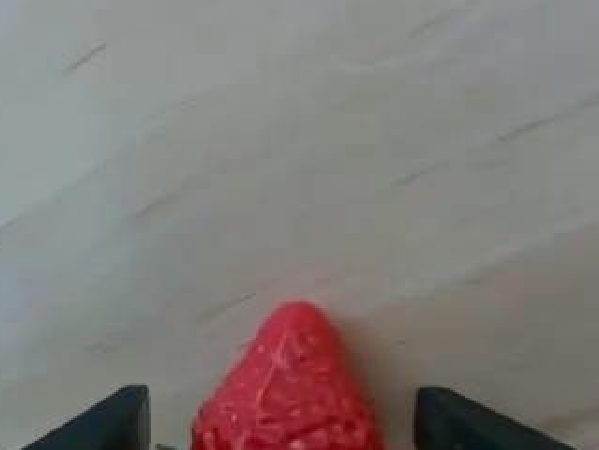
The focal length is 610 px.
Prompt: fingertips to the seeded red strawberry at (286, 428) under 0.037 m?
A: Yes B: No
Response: A: Yes

